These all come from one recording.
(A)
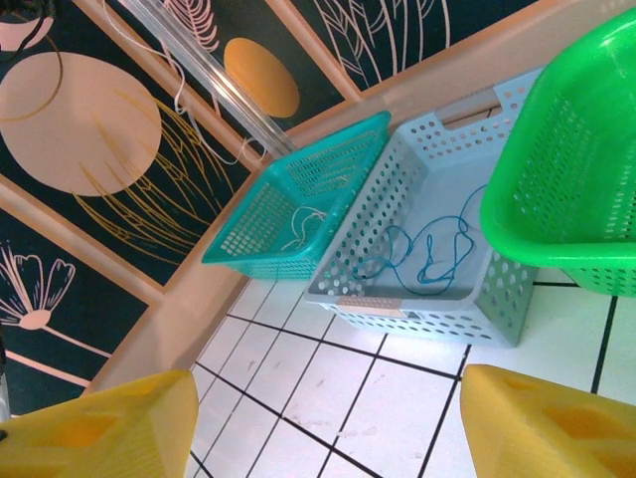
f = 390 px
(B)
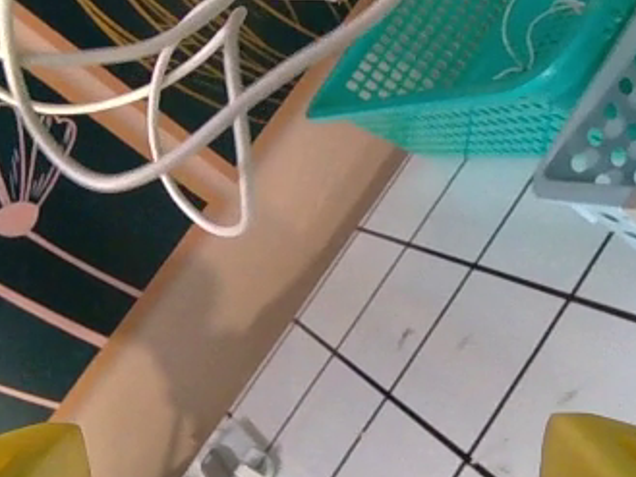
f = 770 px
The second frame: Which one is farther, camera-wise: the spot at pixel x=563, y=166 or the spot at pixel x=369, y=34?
spot at pixel x=369, y=34
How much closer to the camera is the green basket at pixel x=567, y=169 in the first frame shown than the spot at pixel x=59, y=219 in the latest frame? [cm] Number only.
34.8
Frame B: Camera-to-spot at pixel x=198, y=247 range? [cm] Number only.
73.5
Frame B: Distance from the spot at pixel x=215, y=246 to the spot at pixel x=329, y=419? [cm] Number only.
25.7
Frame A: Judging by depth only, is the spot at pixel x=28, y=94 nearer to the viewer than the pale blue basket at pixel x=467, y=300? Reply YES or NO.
NO
